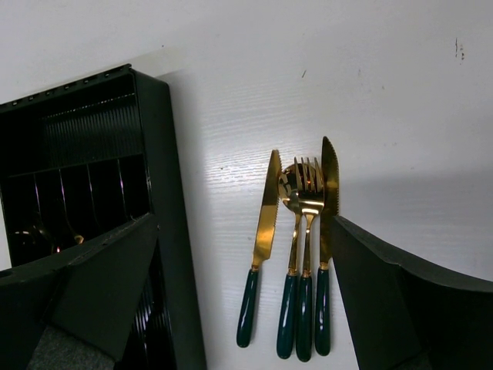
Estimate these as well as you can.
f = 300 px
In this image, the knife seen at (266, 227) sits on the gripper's right.
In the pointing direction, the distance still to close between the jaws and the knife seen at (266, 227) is 0.072 m.
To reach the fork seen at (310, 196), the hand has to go right.
